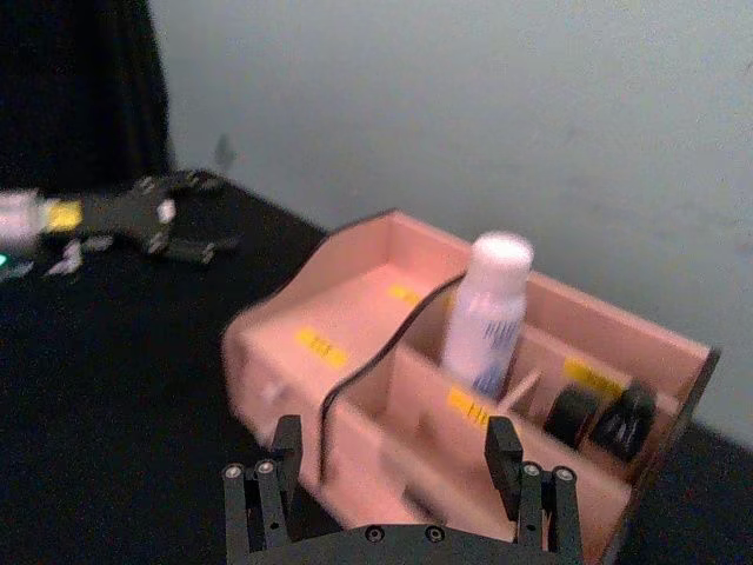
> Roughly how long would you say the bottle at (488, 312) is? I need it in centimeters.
9.9 centimeters.
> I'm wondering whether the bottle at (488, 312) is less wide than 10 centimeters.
Yes.
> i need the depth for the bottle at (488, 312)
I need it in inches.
10.7 inches.
